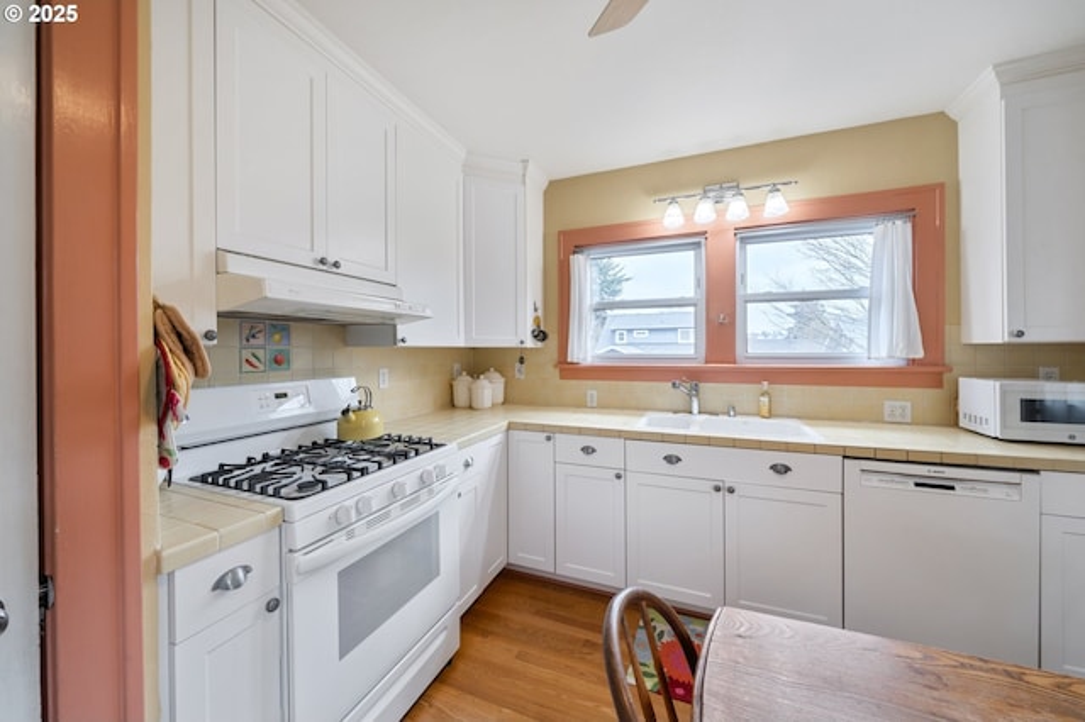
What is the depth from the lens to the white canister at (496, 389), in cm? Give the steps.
Edge pixels: (490, 367), (502, 405)
Real span parallel to the image plane ≈ 27.7 cm
Span in the image = sqrt((502 - 490)^2 + (405 - 367)^2) = 40 px
Focal length ≈ 410 px
Distance from the camera = focal length * real span / span in the image = 410 * 27.7 / 40 = 283.9 cm
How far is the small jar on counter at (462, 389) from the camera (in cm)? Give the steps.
Edge pixels: (463, 370), (460, 408)
Real span parallel to the image plane ≈ 25.9 cm
Span in the image = sqrt((463 - 460)^2 + (408 - 370)^2) = 38 px
Distance from the camera = focal length * real span / span in the image = 410 * 25.9 / 38 = 279.4 cm
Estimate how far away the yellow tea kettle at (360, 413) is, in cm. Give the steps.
Edge pixels: (360, 384), (360, 440)
Real span parallel to the image plane ≈ 24.7 cm
Span in the image = 440 - 384 = 56 px
Distance from the camera = focal length * real span / span in the image = 410 * 24.7 / 56 = 180.8 cm
